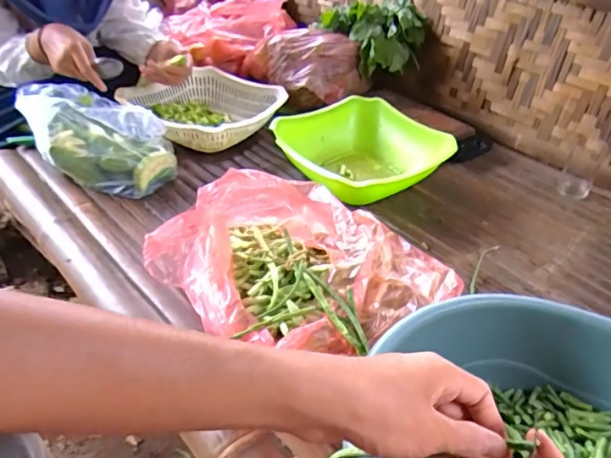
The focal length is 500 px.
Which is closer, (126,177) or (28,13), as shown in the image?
(126,177)

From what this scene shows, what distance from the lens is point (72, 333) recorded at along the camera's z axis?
229 millimetres

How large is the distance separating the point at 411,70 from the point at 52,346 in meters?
1.146

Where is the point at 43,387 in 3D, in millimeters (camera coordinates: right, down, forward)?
(-111, 67, 217)

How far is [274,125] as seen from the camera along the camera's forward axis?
0.956m

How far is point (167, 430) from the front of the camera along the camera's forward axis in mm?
248

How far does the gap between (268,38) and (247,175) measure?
0.613m

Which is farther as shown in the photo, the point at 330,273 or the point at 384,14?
the point at 384,14

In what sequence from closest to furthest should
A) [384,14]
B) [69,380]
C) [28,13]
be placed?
[69,380] → [28,13] → [384,14]

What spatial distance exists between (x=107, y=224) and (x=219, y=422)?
2.062 feet

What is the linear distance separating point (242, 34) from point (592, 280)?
89.8 cm

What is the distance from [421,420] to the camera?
0.276 meters

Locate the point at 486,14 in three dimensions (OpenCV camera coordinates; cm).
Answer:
(39.8, -47.2, 109.1)

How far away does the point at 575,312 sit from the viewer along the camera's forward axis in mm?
486

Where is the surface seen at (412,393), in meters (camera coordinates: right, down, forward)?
(0.061, 0.093, 0.281)

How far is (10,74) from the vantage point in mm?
1003

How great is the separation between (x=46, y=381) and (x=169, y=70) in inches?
32.21

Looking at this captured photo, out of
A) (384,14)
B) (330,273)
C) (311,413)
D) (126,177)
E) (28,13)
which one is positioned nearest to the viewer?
(311,413)

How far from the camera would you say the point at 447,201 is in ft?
3.026

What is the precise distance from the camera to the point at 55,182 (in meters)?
0.885

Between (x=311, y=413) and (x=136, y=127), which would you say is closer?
(x=311, y=413)

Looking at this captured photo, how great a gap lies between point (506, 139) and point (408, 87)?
278mm

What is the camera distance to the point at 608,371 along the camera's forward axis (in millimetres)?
484
